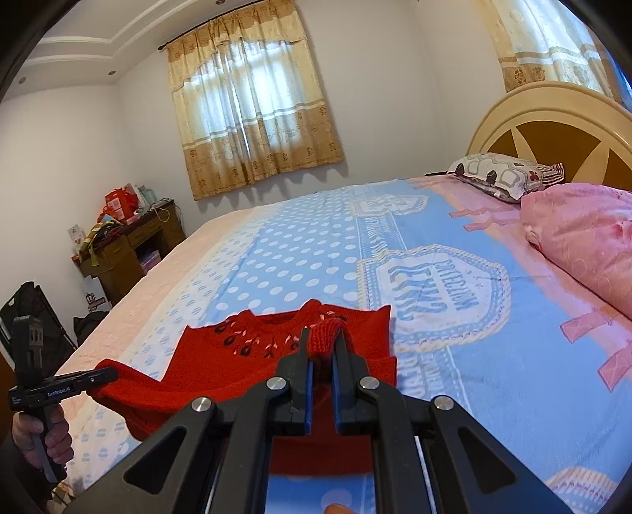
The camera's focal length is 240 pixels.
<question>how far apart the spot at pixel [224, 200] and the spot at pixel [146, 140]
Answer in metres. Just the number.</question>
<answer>1.248</answer>
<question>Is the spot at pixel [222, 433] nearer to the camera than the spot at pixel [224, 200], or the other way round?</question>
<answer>spot at pixel [222, 433]</answer>
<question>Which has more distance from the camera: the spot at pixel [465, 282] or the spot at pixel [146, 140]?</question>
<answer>spot at pixel [146, 140]</answer>
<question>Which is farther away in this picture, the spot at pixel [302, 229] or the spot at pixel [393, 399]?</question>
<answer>spot at pixel [302, 229]</answer>
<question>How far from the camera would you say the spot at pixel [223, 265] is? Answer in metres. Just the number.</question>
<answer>0.760</answer>
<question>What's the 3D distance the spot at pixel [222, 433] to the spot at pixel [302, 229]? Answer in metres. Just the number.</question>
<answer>0.833</answer>
